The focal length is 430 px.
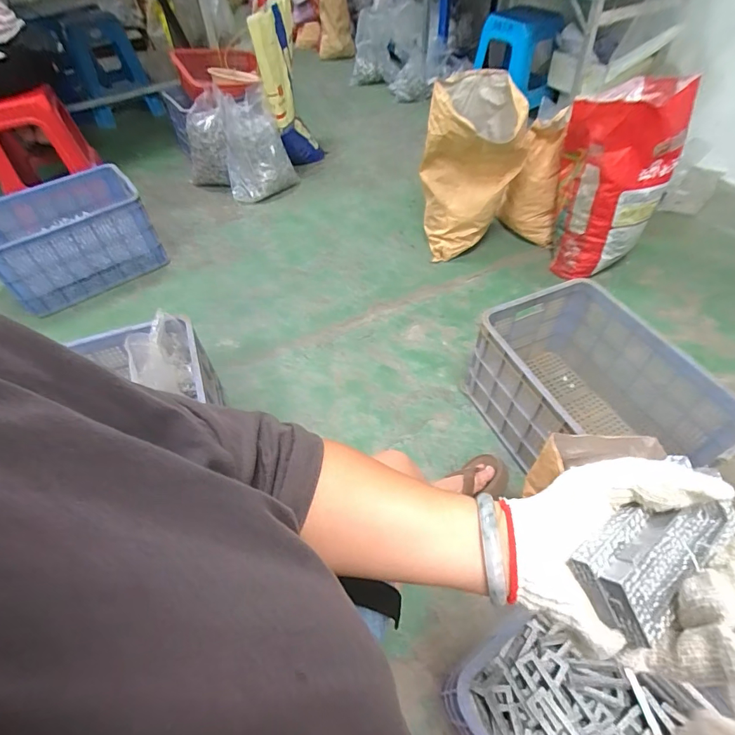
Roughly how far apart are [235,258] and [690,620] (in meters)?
1.77

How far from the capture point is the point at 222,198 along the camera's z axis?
1978 mm

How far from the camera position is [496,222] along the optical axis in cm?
167.7

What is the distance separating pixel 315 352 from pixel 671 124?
3.882ft

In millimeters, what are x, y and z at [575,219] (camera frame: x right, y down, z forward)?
(682, -486, 1408)

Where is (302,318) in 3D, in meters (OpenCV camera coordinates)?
(-0.230, -0.171, 1.515)

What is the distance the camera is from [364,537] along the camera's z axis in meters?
0.27

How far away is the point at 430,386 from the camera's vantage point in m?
1.28

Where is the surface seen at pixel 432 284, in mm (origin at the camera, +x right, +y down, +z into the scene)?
(237, -302, 1565)

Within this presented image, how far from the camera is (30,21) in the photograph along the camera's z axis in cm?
158.1

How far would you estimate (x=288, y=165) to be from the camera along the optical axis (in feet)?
6.49

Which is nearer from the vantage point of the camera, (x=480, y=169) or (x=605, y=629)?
(x=605, y=629)

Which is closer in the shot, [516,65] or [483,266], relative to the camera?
[483,266]

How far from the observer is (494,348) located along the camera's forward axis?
1.03m

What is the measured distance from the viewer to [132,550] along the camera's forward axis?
0.15 meters

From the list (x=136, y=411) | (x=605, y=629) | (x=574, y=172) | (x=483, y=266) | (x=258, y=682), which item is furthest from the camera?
(x=483, y=266)

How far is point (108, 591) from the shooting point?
0.14m

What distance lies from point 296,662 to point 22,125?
2.25 meters

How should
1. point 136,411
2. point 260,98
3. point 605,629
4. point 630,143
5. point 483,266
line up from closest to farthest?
1. point 136,411
2. point 605,629
3. point 630,143
4. point 483,266
5. point 260,98

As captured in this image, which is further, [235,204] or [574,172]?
[235,204]

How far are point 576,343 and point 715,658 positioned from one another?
1.11 metres

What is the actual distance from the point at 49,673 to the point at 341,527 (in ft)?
0.57

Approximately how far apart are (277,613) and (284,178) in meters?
2.12
